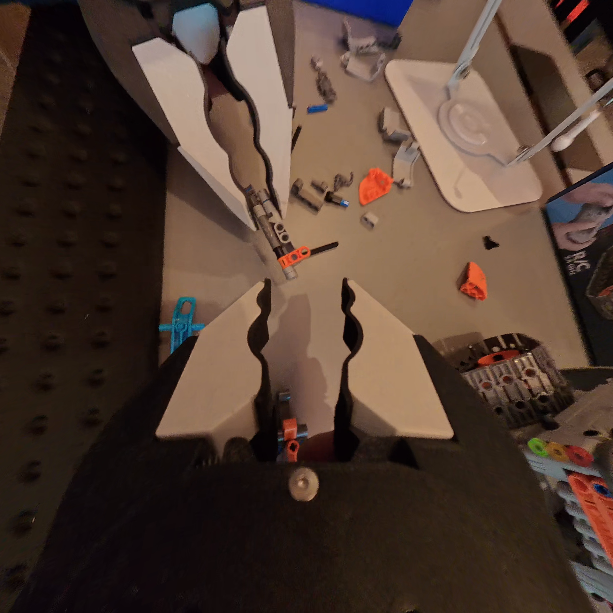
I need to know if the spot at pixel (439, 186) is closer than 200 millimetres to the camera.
Nope

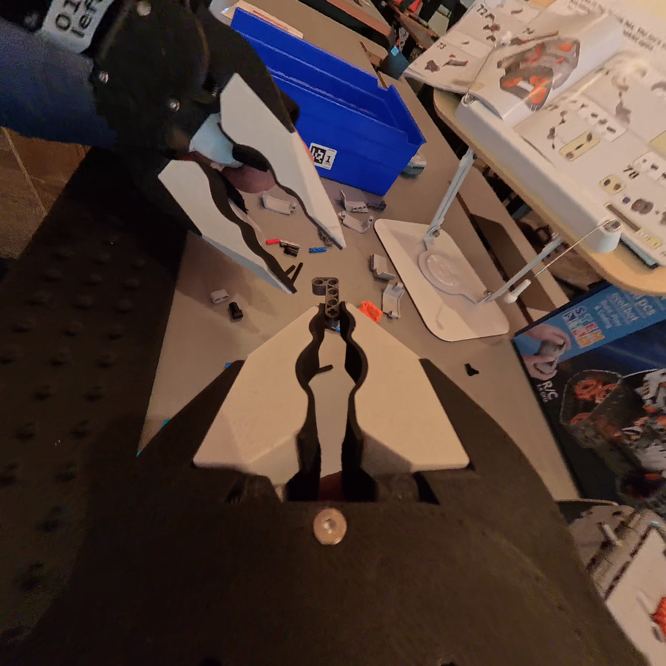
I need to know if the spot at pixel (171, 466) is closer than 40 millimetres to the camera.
Nope

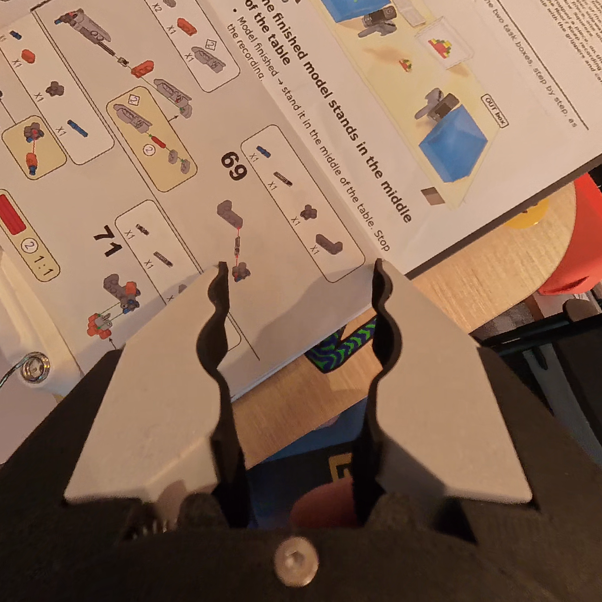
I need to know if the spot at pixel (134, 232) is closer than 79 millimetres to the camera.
Nope

